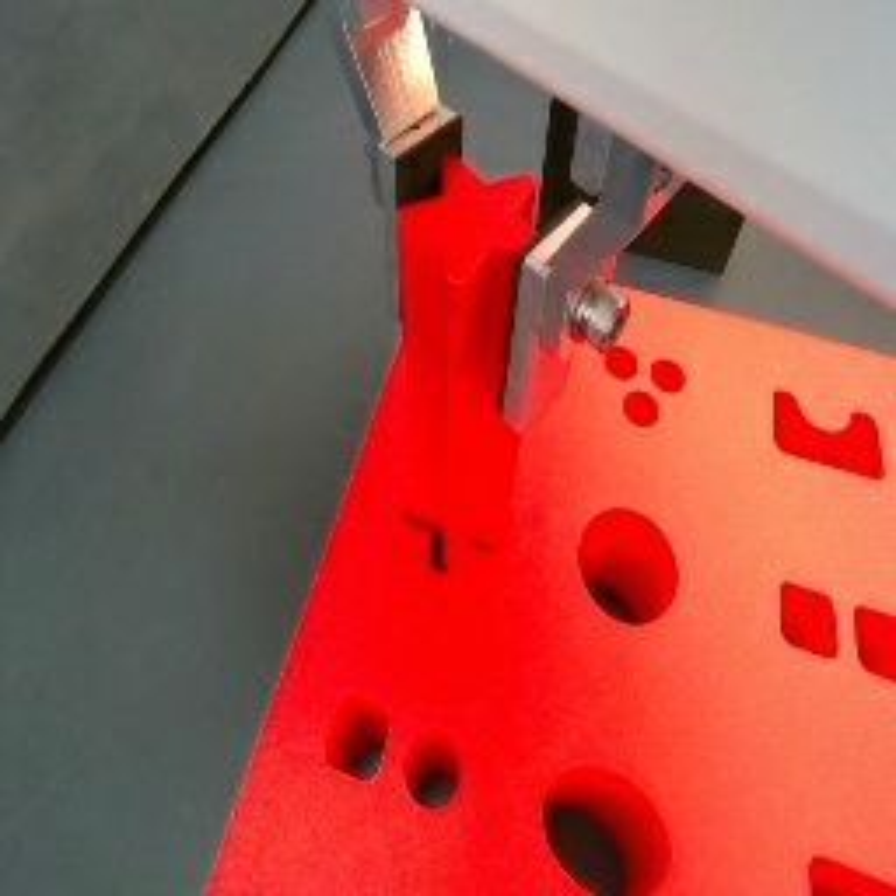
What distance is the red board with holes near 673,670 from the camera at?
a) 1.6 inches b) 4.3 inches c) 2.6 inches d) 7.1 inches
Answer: d)
